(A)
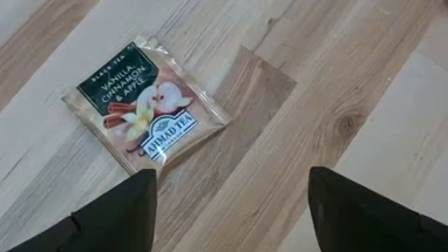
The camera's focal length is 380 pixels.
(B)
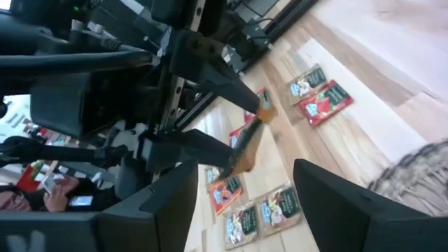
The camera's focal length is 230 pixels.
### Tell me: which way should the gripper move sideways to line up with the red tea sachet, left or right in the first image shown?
left

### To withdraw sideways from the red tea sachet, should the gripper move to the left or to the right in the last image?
left

